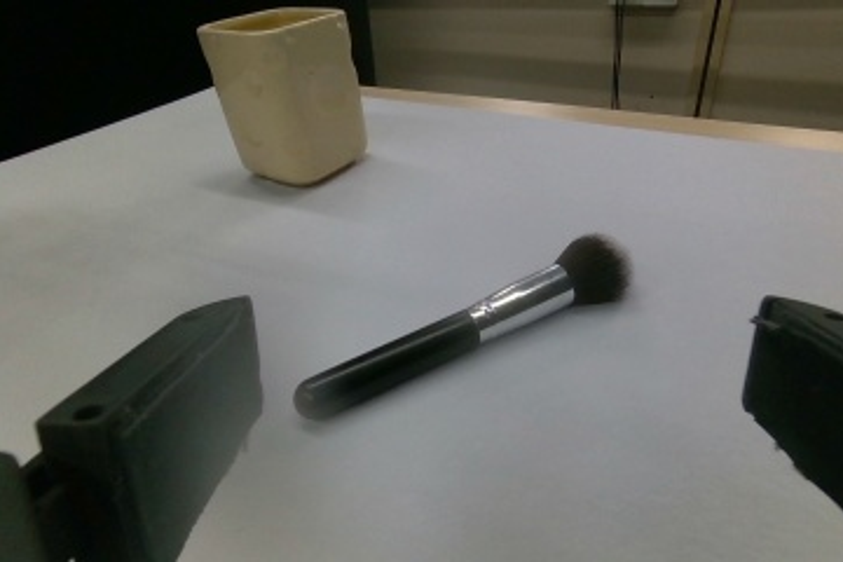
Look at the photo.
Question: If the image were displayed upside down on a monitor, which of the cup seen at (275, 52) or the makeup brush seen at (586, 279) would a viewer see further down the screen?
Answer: the cup

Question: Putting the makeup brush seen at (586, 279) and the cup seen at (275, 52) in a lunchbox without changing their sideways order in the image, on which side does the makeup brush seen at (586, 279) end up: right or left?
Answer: right

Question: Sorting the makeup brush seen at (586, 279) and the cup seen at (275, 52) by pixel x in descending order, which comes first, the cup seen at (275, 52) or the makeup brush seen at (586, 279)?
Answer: the makeup brush

